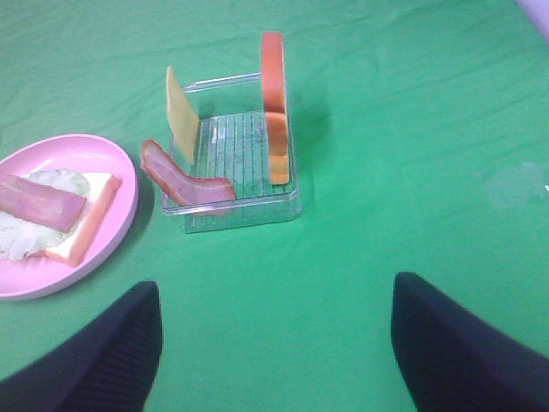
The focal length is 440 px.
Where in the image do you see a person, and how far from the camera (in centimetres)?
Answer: Person not visible.
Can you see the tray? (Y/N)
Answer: Y.
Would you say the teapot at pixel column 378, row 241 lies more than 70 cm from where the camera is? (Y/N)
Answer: Not in frame.
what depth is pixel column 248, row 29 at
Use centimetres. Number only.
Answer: 66.4
